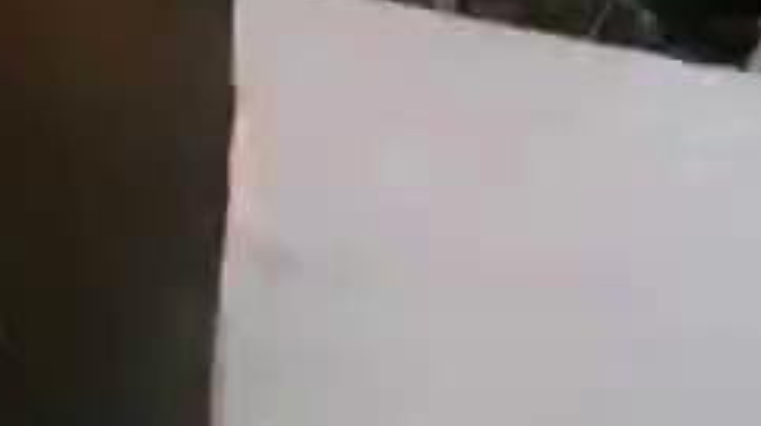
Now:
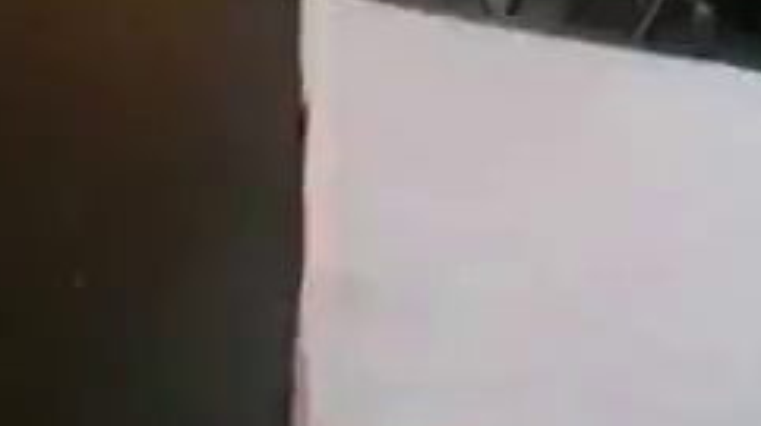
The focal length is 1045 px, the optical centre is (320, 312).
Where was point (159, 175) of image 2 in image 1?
[96, 195]
